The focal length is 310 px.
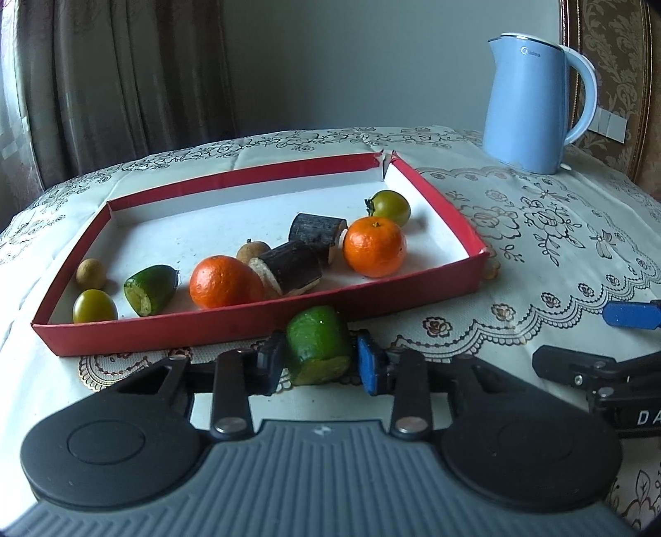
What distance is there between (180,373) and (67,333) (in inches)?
5.02

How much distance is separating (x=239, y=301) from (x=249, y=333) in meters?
0.022

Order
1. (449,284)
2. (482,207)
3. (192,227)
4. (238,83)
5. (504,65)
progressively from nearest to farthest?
(449,284), (192,227), (482,207), (504,65), (238,83)

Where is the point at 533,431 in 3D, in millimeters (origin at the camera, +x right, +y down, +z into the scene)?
(47, 37, 48)

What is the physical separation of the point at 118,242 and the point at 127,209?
0.138 feet

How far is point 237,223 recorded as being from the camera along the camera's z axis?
0.274 m

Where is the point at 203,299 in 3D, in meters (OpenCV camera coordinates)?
(-0.063, 0.020, 0.155)

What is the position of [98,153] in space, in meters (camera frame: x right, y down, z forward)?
(-0.567, -0.276, 0.592)

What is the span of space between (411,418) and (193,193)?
29.8cm

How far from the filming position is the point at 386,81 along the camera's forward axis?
3.019 feet

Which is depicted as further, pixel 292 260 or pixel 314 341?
pixel 292 260

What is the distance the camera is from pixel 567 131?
0.366 metres

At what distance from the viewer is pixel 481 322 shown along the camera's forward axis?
0.576ft

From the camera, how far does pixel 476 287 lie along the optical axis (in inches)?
7.63

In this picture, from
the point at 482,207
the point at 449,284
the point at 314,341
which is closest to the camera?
the point at 314,341

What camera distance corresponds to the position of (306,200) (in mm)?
301

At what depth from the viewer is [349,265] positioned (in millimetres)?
207

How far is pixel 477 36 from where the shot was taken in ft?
2.335

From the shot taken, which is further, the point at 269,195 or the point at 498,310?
the point at 269,195

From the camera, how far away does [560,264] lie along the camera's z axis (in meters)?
0.217

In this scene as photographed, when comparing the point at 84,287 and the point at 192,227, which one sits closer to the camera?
the point at 84,287

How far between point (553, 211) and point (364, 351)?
32.4cm

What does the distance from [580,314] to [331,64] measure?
1.076 m
